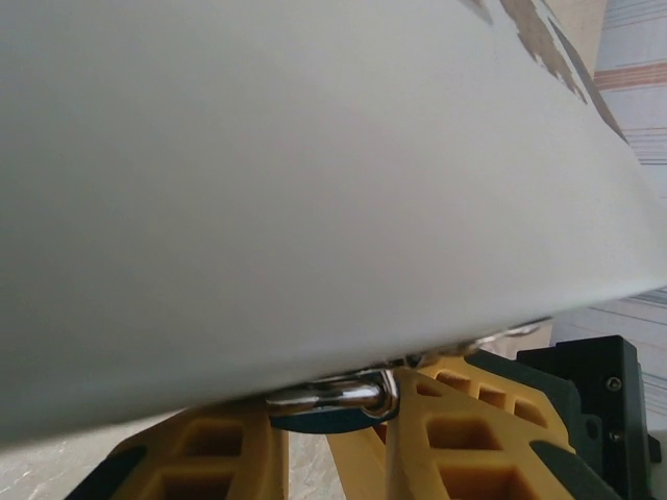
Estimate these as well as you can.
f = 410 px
Question: Is the spot at column 595, row 54 farther from the camera than the spot at column 283, row 160, or is it the other way around?
A) the spot at column 283, row 160
B) the spot at column 595, row 54
Answer: B

Question: Measure the straight-line distance from the padlock seen at column 328, row 404 to the spot at column 265, row 416. Answer in millimeters.
Answer: 12 millimetres

Question: How far is the spot at column 269, row 438 located from the spot at column 472, row 382?
A) 70 millimetres
B) 37 millimetres
Answer: A

Question: Is distance camera to the padlock seen at column 328, row 404 smaller than 45 millimetres?
A) No
B) Yes
Answer: A

Question: Would the spot at column 472, row 382 be farther from the viewpoint than the spot at column 150, row 468?
A) No
B) Yes
Answer: B

Question: Depth of the spot at column 269, row 438 from the viewer?
A) 66 millimetres
B) 34 millimetres
Answer: A

Question: I'd like the distance from the camera to the spot at column 265, row 416.
A) 72 millimetres
B) 134 millimetres
C) 248 millimetres
D) 458 millimetres
Answer: A

Question: How much distance separates the camera from the spot at column 326, row 424?
A) 36 millimetres
B) 104 millimetres
C) 73 millimetres
D) 51 millimetres
Answer: C

